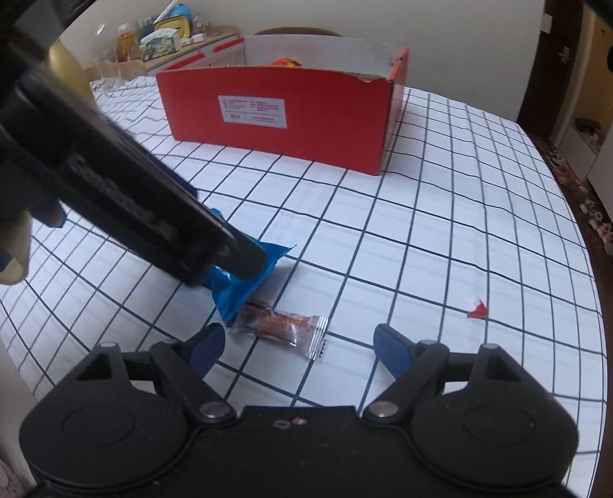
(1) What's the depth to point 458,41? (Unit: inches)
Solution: about 27.8 in
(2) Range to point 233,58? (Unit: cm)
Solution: about 36.5 cm
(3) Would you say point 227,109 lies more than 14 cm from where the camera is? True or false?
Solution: true
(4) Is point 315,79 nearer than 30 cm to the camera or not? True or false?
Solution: true
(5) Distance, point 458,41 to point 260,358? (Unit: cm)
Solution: about 121.0 cm
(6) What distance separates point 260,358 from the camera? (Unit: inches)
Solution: about 6.5 in
